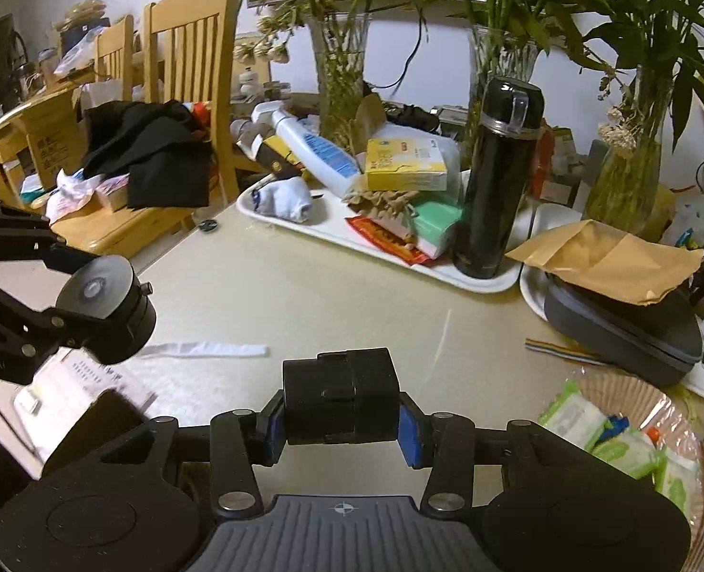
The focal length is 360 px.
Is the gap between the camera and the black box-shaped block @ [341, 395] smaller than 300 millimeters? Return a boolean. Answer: True
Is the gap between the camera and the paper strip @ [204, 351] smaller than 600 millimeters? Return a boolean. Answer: True
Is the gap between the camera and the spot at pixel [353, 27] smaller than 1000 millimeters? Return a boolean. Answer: True
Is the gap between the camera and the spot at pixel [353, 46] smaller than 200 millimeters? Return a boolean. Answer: False
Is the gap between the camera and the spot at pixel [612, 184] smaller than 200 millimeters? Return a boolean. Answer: False
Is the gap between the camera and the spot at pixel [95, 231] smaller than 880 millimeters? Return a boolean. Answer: True
